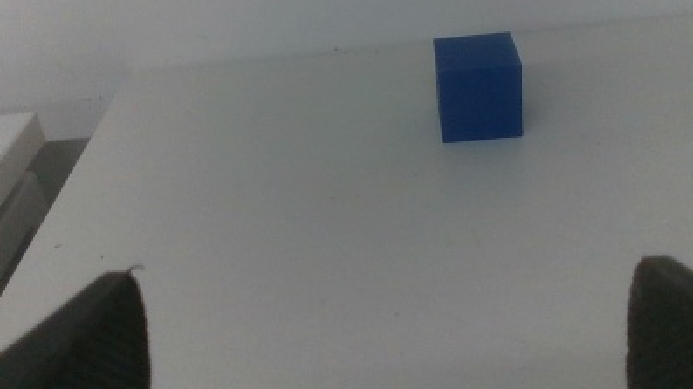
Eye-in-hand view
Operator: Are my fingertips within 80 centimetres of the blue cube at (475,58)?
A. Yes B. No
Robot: A
